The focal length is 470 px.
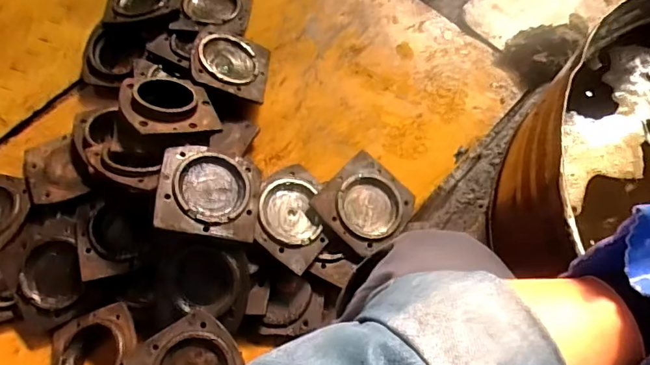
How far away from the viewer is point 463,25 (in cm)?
102.0

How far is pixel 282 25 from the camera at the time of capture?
41.61 inches

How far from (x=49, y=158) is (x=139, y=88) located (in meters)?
0.319

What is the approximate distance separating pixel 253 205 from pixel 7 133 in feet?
2.182

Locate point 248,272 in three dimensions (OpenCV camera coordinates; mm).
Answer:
(-124, 146, 766)

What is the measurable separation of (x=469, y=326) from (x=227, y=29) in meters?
0.942

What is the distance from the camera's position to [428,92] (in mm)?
963

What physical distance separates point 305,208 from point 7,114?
75.1cm

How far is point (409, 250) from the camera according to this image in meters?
0.315

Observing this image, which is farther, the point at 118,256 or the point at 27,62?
the point at 27,62

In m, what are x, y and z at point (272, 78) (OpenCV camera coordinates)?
(-0.110, -0.219, 0.992)

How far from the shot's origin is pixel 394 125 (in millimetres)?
931

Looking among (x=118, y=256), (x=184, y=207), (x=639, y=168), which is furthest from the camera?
(x=118, y=256)

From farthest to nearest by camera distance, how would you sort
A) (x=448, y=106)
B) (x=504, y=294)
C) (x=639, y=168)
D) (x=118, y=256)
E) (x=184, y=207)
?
(x=448, y=106), (x=118, y=256), (x=184, y=207), (x=639, y=168), (x=504, y=294)

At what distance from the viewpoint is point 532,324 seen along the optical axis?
233 mm

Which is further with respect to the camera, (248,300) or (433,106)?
(433,106)

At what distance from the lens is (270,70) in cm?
99.7

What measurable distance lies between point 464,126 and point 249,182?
0.434m

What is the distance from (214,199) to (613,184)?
559 mm

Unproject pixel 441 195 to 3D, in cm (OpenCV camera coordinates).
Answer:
(21.1, 2.3, 85.6)

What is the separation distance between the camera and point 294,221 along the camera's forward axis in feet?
2.664

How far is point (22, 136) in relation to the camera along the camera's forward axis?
3.439 feet

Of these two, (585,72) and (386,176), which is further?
(386,176)
